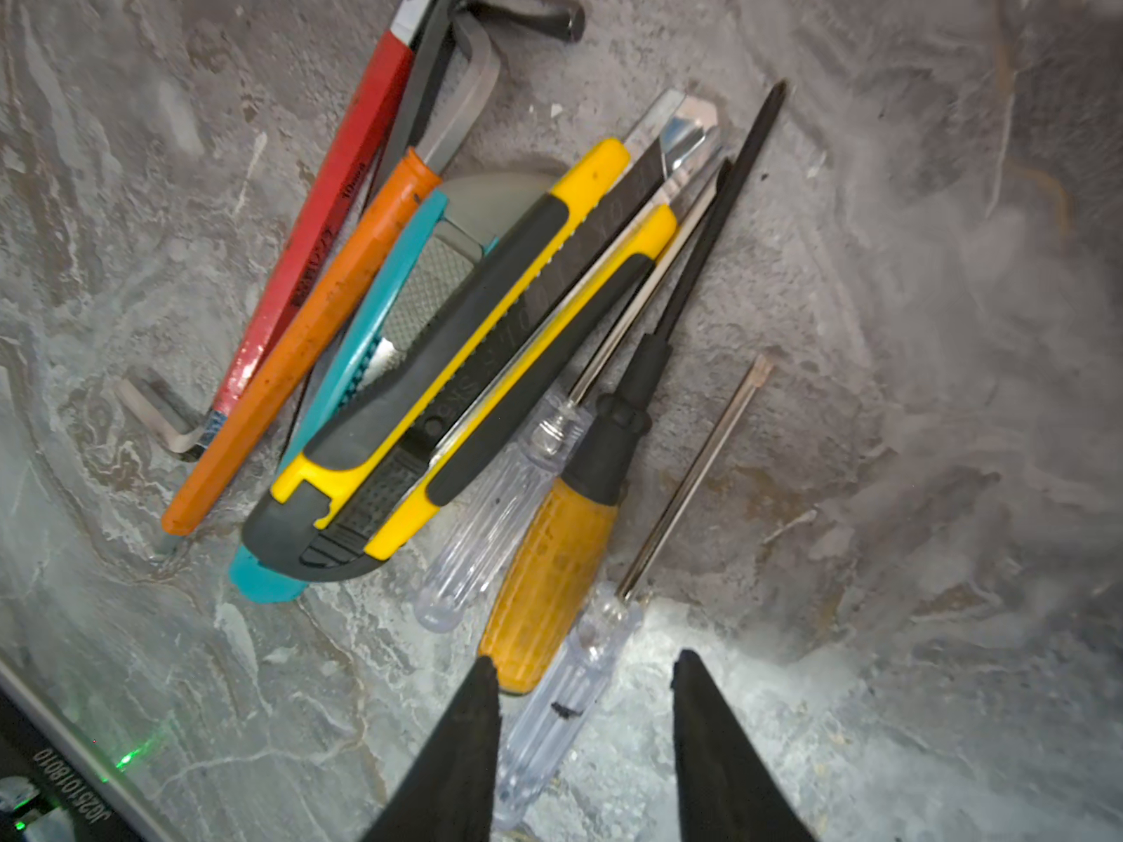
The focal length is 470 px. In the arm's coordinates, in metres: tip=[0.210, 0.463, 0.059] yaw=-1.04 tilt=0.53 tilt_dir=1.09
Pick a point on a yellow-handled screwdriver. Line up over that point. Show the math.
Yellow-handled screwdriver: at (556, 569)
Going straight down, the gripper lands at: (617, 595)
Offset right in the image ≈ -0.011 m
Offset up in the image ≈ 0.012 m
Image right, in the arm's axes = (cos(yaw), sin(yaw)) = (cos(-1.04), sin(-1.04)) = (0.506, -0.862)
Image up, in the arm's axes = (-sin(yaw), cos(yaw)) = (0.862, 0.506)
Move = offset right × image right + offset up × image up = -0.011 × (0.506, -0.862) + 0.012 × (0.862, 0.506) = (0.005, 0.016) m
Target = tip + move = (0.210, 0.463) + (0.005, 0.016) = (0.215, 0.479) m
Length of the move = √(0.005² + 0.016²) = 0.017 m
Already lined up (within 0.02 m)? 0.017 < 0.02, so yes
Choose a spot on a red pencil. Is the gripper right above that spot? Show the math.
Red pencil: at (316, 197)
Going straight down, the gripper lands at: (617, 595)
Offset right in the image ≈ -0.093 m
Offset up in the image ≈ 0.114 m
Image right, in the arm's axes = (cos(yaw), sin(yaw)) = (cos(-1.04), sin(-1.04)) = (0.506, -0.862)
Image up, in the arm's axes = (-sin(yaw), cos(yaw)) = (0.862, 0.506)
Move = offset right × image right + offset up × image up = -0.093 × (0.506, -0.862) + 0.114 × (0.862, 0.506) = (0.051, 0.138) m
Target = tip + move = (0.210, 0.463) + (0.051, 0.138) = (0.261, 0.601) m
Length of the move = √(0.051² + 0.138²) = 0.147 m
Lined up (within 0.02 m)? 0.147 ≥ 0.02, so no
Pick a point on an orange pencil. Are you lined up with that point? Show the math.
Orange pencil: at (316, 321)
Going straight down, the gripper lands at: (617, 595)
Offset right in the image ≈ -0.085 m
Offset up in the image ≈ 0.075 m
Image right, in the arm's axes = (cos(yaw), sin(yaw)) = (cos(-1.04), sin(-1.04)) = (0.506, -0.862)
Image up, in the arm's axes = (-sin(yaw), cos(yaw)) = (0.862, 0.506)
Move = offset right × image right + offset up × image up = -0.085 × (0.506, -0.862) + 0.075 × (0.862, 0.506) = (0.022, 0.111) m
Target = tip + move = (0.210, 0.463) + (0.022, 0.111) = (0.232, 0.574) m
Length of the move = √(0.022² + 0.111²) = 0.113 m
Lined up (within 0.02 m)? 0.113 ≥ 0.02, so no
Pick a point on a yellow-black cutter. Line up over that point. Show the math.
Yellow-black cutter: at (475, 365)
Going straight down, the gripper lands at: (617, 595)
Offset right in the image ≈ -0.034 m
Offset up in the image ≈ 0.062 m
Image right, in the arm's axes = (cos(yaw), sin(yaw)) = (cos(-1.04), sin(-1.04)) = (0.506, -0.862)
Image up, in the arm's axes = (-sin(yaw), cos(yaw)) = (0.862, 0.506)
Move = offset right × image right + offset up × image up = -0.034 × (0.506, -0.862) + 0.062 × (0.862, 0.506) = (0.036, 0.061) m
Target = tip + move = (0.210, 0.463) + (0.036, 0.061) = (0.246, 0.524) m
Length of the move = √(0.036² + 0.061²) = 0.071 m
Already lined up (within 0.02 m)? 0.071 ≥ 0.02, so no
